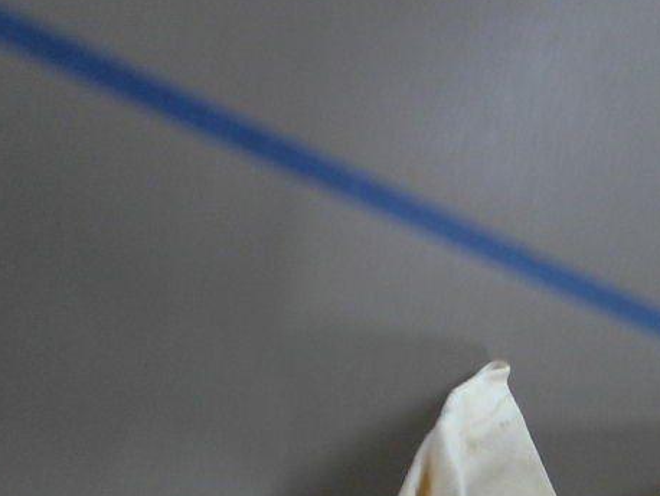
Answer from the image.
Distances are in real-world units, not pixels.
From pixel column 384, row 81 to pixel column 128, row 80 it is 8.4 cm.
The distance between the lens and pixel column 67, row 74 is 20.7 cm.
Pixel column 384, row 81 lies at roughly 23.5 cm from the camera.
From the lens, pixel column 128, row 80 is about 21.1 cm away.
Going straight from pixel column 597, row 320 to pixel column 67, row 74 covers 19.6 cm.
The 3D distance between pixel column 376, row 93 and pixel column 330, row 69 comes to 1.8 cm.
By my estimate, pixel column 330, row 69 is 23.1 cm from the camera.
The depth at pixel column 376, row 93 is 23.3 cm.
